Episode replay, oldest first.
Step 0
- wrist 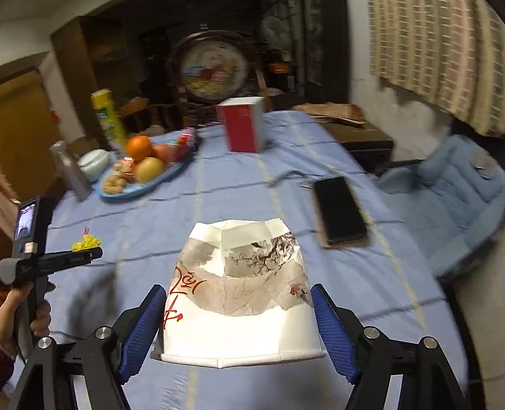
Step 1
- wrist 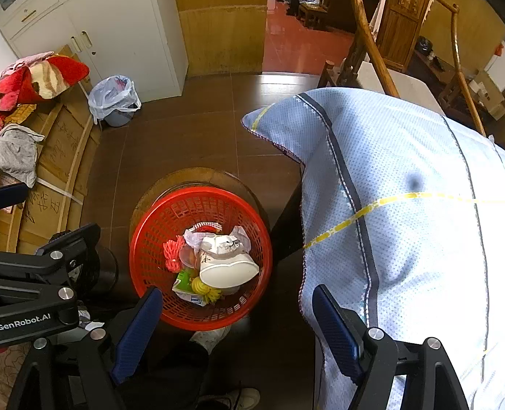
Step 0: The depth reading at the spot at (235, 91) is 0.62 m.
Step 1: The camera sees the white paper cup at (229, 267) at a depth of 0.31 m.
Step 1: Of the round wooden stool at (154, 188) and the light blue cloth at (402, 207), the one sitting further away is the round wooden stool.
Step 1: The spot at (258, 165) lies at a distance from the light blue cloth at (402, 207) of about 0.91 m.
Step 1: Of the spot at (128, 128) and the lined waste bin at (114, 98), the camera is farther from the spot at (128, 128).
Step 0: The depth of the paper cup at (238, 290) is 0.10 m.
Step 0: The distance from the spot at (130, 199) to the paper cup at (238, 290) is 0.53 m.
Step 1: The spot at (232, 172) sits 1.00 m from the camera.
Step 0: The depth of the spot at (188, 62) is 0.54 m.
